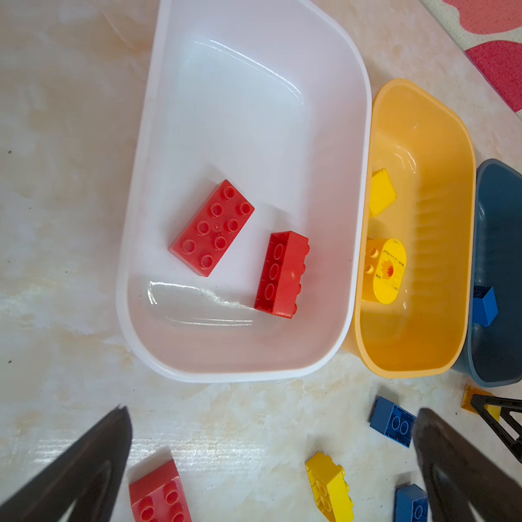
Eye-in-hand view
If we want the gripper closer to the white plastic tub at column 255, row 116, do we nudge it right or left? left
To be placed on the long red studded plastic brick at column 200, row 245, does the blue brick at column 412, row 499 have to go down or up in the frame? up
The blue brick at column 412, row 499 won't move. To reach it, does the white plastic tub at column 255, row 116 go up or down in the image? down
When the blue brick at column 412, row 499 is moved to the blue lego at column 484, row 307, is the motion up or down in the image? up
